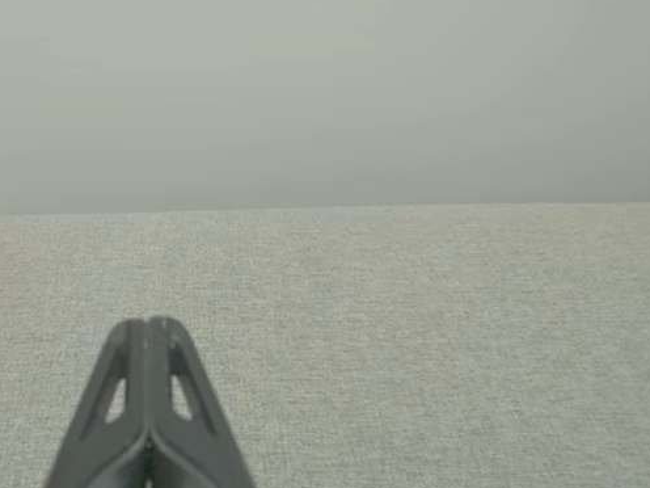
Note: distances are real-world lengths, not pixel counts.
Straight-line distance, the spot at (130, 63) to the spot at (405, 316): 37.9 centimeters.
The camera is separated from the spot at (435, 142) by 66.8 centimeters.
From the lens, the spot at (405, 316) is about 34.7 centimeters away.
